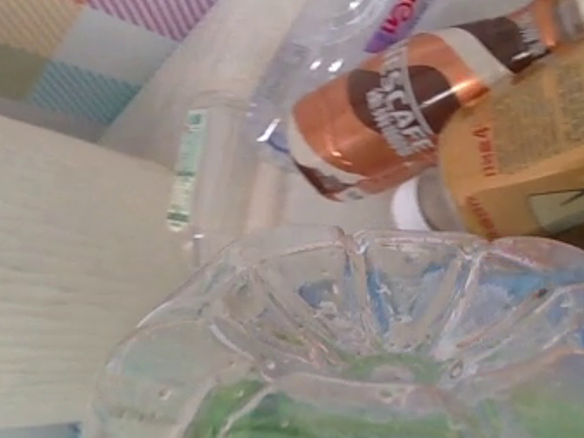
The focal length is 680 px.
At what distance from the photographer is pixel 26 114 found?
0.749 metres

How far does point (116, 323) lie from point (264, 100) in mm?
200

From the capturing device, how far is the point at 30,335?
451 millimetres

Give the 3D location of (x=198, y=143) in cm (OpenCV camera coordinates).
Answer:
(-5.5, -4.5, 42.2)

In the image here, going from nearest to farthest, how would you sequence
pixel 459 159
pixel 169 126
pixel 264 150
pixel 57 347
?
1. pixel 459 159
2. pixel 264 150
3. pixel 57 347
4. pixel 169 126

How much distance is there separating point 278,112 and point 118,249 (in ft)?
0.570

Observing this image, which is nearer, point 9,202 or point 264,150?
point 264,150

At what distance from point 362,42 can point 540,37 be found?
0.113m

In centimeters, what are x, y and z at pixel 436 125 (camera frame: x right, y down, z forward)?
(6.0, -3.9, 27.7)

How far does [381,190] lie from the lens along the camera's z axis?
0.327m

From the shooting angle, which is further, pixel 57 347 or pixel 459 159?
pixel 57 347

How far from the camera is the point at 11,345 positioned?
1.464 ft

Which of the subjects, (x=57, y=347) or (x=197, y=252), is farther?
(x=57, y=347)

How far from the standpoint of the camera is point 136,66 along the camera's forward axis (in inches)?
26.86

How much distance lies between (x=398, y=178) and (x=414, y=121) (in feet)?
0.123

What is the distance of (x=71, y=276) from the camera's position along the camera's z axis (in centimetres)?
46.0

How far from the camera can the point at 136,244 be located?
0.495 m

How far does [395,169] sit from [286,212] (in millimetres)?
141

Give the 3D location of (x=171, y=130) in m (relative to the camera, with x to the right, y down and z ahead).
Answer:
(-0.103, -0.077, 0.606)

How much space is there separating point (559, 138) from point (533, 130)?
0.010 meters

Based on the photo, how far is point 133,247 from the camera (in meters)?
0.492

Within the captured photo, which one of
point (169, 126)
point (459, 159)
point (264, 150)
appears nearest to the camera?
point (459, 159)

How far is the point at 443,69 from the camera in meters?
0.271
